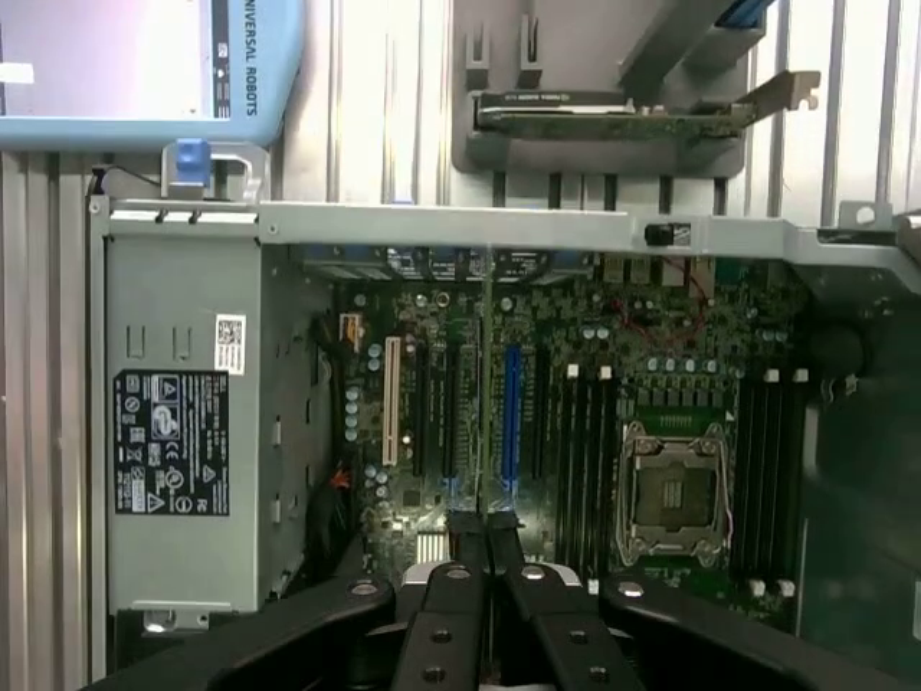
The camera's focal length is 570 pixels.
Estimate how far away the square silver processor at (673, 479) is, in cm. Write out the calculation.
Real size ~ 8.3 cm
Endpoints: (673, 438), (673, 554)
Apparent size = 554 - 438 = 116 px
Depth = focal length * real size / apparent size = 570 * 8.3 / 116 = 40.8 cm
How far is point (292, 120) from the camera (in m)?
0.399
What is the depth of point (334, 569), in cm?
31.2
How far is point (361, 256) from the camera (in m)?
0.277
